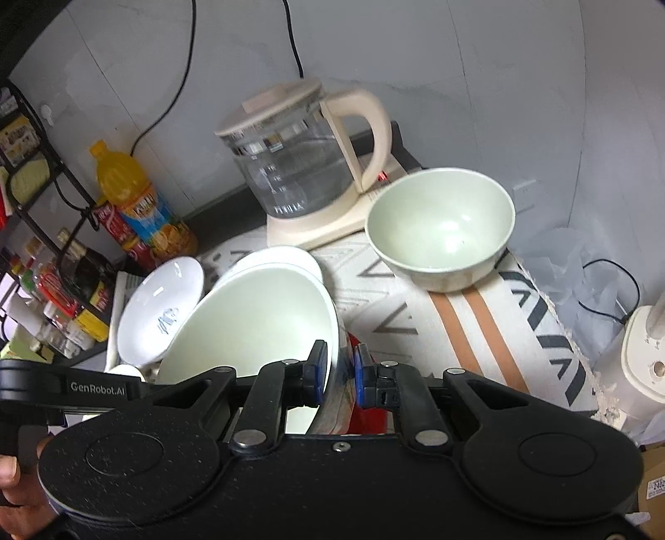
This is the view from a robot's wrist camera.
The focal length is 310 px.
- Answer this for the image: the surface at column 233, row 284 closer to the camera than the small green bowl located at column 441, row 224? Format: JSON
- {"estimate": true}
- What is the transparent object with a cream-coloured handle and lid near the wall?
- It is a glass electric kettle resting on a cream-coloured base.
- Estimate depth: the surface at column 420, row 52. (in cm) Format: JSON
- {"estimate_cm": 42.1}
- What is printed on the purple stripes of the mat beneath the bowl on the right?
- The stripes are orange-brown, not purple, and appear plain.
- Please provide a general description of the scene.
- The photo shows a kitchen counter against a light tiled wall, with a patterned mat holding a glass kettle and several pale bowls and dishes. On the left, a dark rack holds assorted bottles and containers beside a bottle of yellow liquid. A black two-jawed gripper occupies the foreground.
